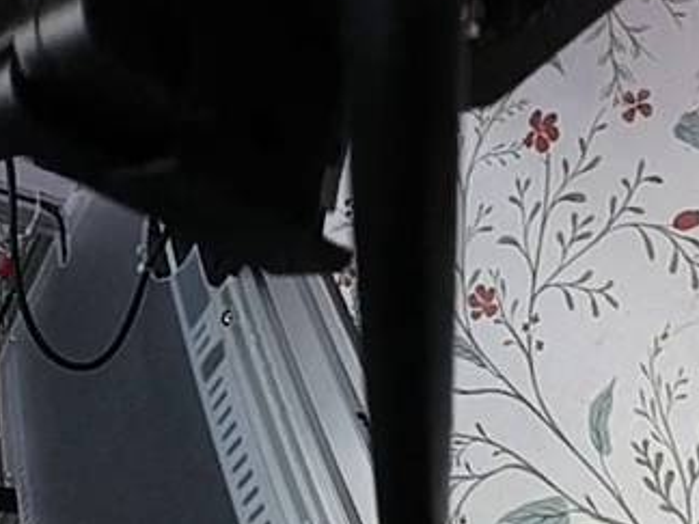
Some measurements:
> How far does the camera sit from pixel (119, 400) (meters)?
Somewhere near 0.550 meters.
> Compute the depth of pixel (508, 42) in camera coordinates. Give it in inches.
It's roughly 3.9 inches from the lens.
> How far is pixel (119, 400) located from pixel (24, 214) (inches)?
About 11.6 inches.
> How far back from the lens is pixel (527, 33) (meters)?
Looks like 0.098 meters.
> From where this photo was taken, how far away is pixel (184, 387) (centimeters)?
47.7 centimeters, roughly.
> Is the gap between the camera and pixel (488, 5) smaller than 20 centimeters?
Yes
